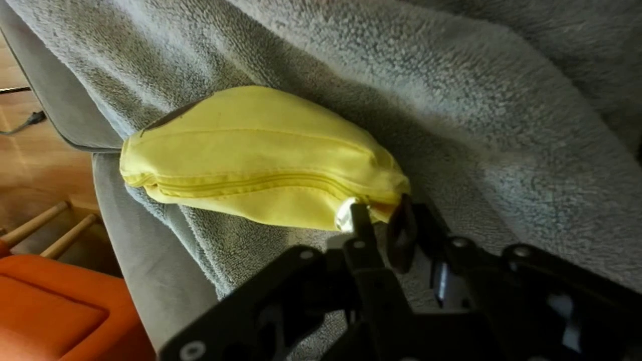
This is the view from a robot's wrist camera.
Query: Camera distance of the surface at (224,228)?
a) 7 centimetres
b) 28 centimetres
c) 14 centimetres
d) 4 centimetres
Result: b) 28 centimetres
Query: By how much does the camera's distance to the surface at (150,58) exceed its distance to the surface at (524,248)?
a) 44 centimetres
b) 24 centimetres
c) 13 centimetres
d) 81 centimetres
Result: c) 13 centimetres
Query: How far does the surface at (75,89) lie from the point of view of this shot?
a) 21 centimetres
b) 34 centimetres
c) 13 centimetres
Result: b) 34 centimetres
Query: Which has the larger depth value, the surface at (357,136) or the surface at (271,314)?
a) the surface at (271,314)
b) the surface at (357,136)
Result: b) the surface at (357,136)
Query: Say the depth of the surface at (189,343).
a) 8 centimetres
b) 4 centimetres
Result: a) 8 centimetres
